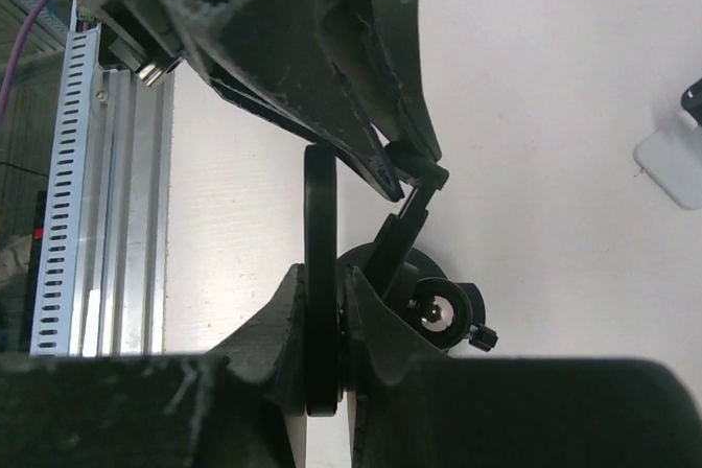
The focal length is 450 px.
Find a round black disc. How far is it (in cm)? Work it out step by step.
Position in the image: (322, 310)
Opposite edges: (317, 145), (323, 415)
Size in pixels = sqrt((323 - 317)^2 + (415 - 145)^2) = 270 px
True size: about 6.6 cm
Depth = focal length * true size / size in pixels = 450 * 6.6 / 270 = 11.0 cm
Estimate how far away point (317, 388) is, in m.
0.11
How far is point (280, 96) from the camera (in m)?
0.10
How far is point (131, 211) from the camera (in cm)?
42.2
